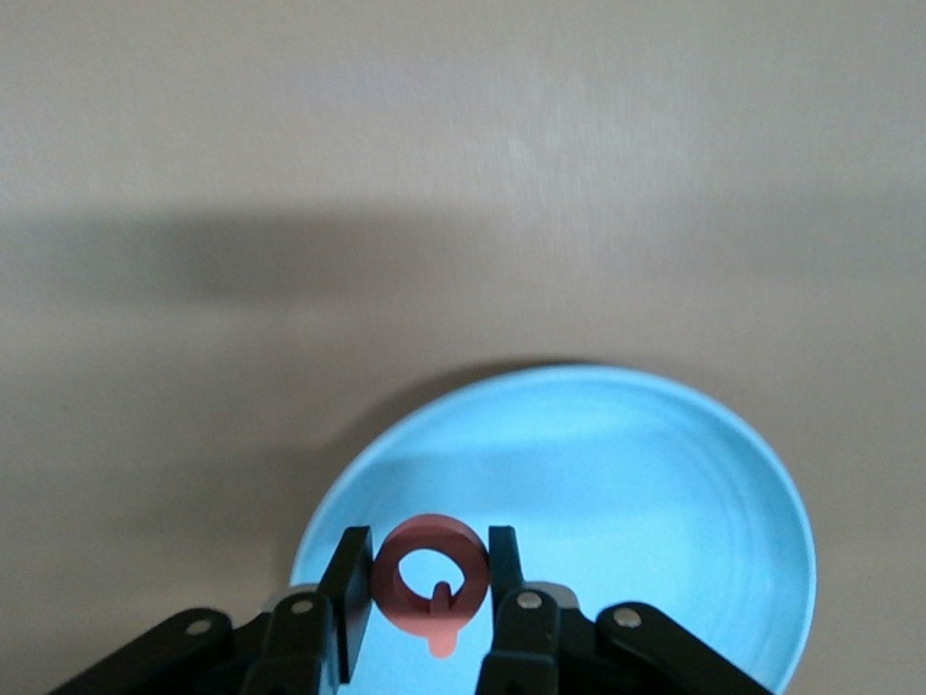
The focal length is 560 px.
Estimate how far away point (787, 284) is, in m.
0.204
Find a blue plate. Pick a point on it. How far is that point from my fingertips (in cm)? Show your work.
Where the fingertips would meet: at (429, 553), depth ≈ 16.4 cm
Blue plate: at (638, 493), depth ≈ 21.6 cm
Forward = object depth − fingertip depth = 21.6 − 16.4 = 5.2 cm
Right of the fingertips ≈ 7.7 cm
Down from the fingertips ≈ -0.4 cm
Distance = √(forward² + right² + down²) = √(5.2² + 7.7² + (-0.4)²) = 9.3 cm
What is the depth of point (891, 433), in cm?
22.2
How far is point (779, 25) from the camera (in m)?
0.183
